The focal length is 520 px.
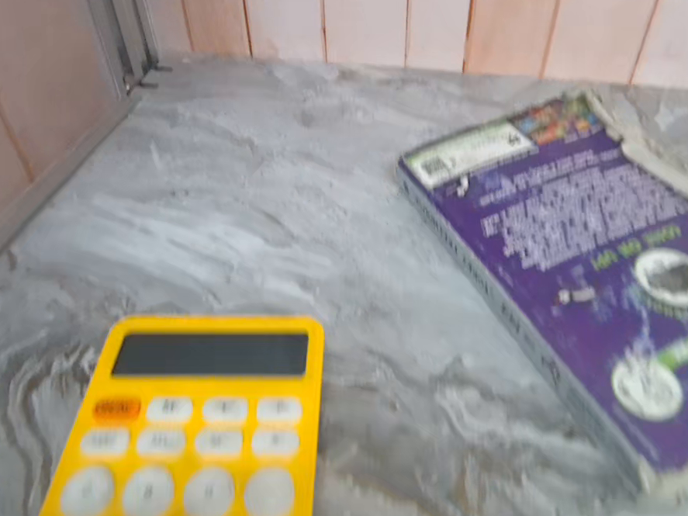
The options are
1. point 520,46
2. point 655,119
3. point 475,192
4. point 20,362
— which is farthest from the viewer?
point 520,46

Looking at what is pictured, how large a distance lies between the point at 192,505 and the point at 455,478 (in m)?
0.090

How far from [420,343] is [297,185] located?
129 millimetres

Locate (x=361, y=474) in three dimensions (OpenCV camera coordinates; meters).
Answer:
(0.006, 0.073, 0.186)

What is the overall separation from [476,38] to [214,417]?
36.6 centimetres

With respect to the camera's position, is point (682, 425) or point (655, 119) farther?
point (655, 119)

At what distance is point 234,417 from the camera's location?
0.611 feet

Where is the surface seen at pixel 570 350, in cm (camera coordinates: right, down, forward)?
(8.7, 3.4, 19.5)

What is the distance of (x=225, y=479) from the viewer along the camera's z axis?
0.565 ft

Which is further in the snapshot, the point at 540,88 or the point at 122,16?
the point at 122,16

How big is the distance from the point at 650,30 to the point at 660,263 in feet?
0.893

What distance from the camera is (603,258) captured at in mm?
223

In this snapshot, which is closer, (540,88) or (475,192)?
(475,192)

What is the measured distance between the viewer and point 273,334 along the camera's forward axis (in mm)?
212

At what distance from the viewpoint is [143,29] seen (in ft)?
1.560

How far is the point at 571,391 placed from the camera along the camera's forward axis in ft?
0.630

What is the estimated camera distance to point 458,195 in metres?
0.264

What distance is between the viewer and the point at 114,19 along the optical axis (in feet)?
1.495

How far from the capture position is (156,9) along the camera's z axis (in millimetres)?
473

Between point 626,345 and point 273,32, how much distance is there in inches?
15.14

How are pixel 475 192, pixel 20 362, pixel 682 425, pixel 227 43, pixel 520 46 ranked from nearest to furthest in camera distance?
pixel 682 425, pixel 20 362, pixel 475 192, pixel 520 46, pixel 227 43

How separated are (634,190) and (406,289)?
123 mm

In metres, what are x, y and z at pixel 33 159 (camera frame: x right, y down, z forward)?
(-0.227, -0.067, 0.402)
